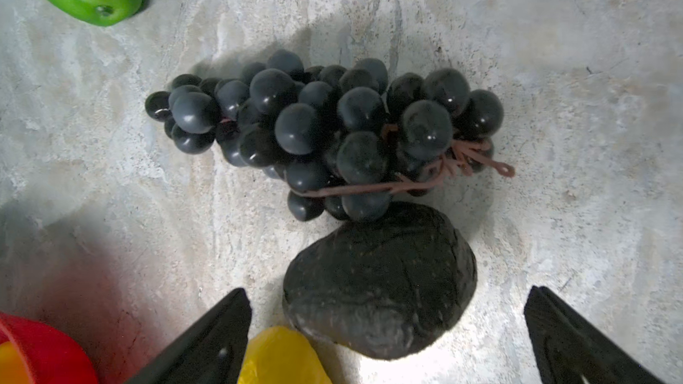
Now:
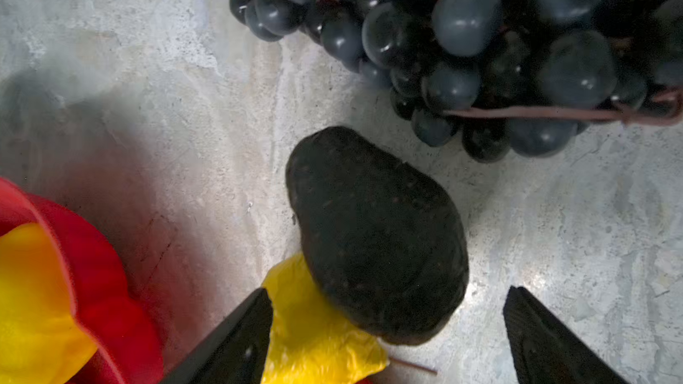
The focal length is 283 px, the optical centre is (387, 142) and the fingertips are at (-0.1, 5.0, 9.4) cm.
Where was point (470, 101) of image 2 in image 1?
[321, 183]
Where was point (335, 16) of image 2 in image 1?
[230, 135]
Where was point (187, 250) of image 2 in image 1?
[150, 341]
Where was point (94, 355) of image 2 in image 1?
out of view
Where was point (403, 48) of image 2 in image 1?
[266, 156]
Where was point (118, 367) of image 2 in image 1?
out of view
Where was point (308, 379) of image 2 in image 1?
out of view
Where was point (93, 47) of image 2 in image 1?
[65, 174]
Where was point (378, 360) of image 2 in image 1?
out of view
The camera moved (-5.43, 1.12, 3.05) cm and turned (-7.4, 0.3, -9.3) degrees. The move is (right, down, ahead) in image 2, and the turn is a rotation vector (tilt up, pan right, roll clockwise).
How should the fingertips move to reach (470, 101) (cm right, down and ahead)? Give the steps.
Same point in image 1: (321, 183)
Lens distortion: small
With the camera's turn undone = (321, 183) rotated by (7.4, -0.3, 9.3) degrees = (317, 135)
Parallax in x = 317 - 470 = -153 px
Pixels from centre = 317 - 387 = -70 px
Depth = (focal length * move right - pixels from centre * move ahead) / parallax = (283 * (-5.43) - (-70) * 3.05) / (-153) = (-1536.69 - (-213.5)) / (-153) = -1323.19 / (-153) = 8.6 cm
Right of the camera = (x - centre x) * depth / focal length = (470 - 387) * 8.6 / 283 = 2.5 cm
Down from the camera = (y - centre y) * depth / focal length = (101 - 142) * 8.6 / 283 = -1.2 cm
From the fingertips = (right, down, depth) - fingertips = (2.5, -1.2, 8.6) - (-0.1, 5.0, 9.4) = (2.6, -6.2, -0.8) cm
Between the fingers? no
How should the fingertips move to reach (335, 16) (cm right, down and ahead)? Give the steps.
Same point in image 1: (230, 135)
Lens distortion: small
With the camera's turn undone = (230, 135) rotated by (7.4, -0.3, 9.3) degrees = (232, 72)
Parallax in x = 232 - 335 = -103 px
Pixels from centre = 232 - 387 = -155 px
Depth = (focal length * move right - pixels from centre * move ahead) / parallax = (283 * (-5.43) - (-155) * 3.05) / (-103) = (-1536.69 - (-472.75)) / (-103) = -1063.94 / (-103) = 10.3 cm
Right of the camera: about -1.9 cm
Down from the camera: about -4.3 cm
From the fingertips = (right, down, depth) - fingertips = (-1.9, -4.3, 10.3) - (-0.1, 5.0, 9.4) = (-1.8, -9.3, 0.9) cm
Between the fingers? no
